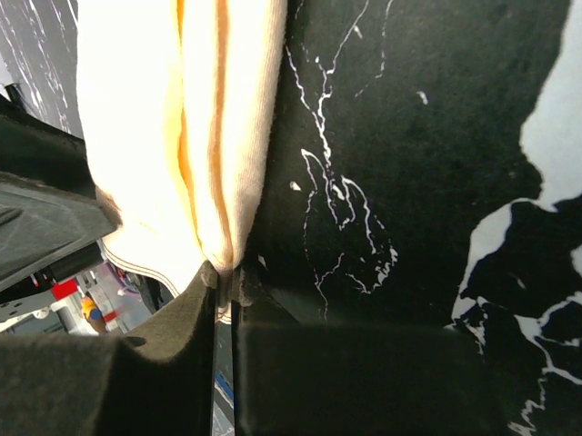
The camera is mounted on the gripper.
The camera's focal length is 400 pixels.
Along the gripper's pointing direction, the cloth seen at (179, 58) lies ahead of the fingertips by 1.2 centimetres.
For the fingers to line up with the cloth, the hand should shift 0.9 centimetres to the left.
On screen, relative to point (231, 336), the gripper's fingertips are higher.
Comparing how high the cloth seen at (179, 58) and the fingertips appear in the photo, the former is higher.
